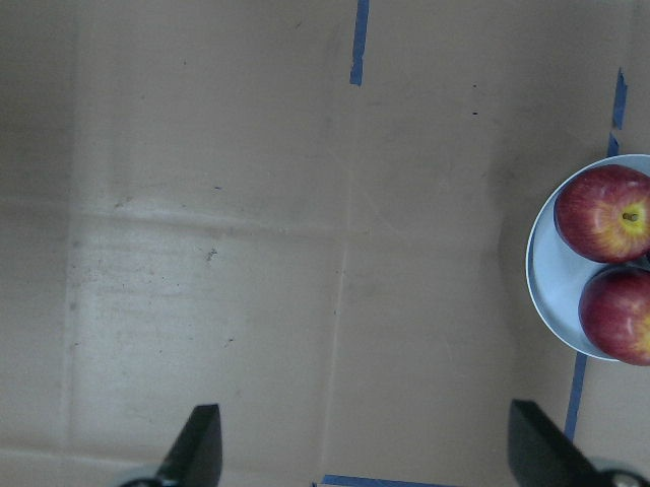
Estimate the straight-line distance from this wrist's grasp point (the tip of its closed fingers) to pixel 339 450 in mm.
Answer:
321

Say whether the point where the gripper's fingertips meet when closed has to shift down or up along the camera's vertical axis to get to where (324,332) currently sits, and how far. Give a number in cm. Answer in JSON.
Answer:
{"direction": "down", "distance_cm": 2.5}

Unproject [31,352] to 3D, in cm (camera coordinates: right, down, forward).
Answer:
(-28.2, 10.6, 44.1)

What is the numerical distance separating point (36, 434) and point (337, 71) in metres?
0.446

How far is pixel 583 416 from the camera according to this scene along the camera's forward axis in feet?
1.455

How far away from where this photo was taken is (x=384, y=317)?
435 millimetres

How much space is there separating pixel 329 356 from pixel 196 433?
320mm

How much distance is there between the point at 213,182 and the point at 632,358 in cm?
38.5

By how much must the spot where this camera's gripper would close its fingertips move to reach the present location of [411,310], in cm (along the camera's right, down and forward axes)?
(6.4, 0.5, 27.4)

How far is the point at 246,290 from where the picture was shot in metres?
0.432

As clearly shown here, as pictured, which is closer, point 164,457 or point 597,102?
point 597,102

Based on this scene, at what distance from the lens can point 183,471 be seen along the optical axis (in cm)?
11.0

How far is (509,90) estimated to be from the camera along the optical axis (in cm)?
41.4

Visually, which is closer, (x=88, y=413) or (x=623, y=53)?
(x=623, y=53)

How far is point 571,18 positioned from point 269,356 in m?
0.405

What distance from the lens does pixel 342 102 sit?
416 mm

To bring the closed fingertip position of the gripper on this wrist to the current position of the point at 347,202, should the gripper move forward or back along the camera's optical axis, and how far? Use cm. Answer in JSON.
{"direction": "forward", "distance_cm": 26.5}

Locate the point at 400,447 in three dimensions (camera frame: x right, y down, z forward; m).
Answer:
(0.066, 0.198, 0.447)

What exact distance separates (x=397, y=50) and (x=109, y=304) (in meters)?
0.348

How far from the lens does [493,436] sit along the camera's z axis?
446 millimetres

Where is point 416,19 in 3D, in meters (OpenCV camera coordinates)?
(0.075, -0.193, 0.409)

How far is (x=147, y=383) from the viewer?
44.1 cm

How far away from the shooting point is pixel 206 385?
44.1cm

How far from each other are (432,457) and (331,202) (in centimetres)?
26.1
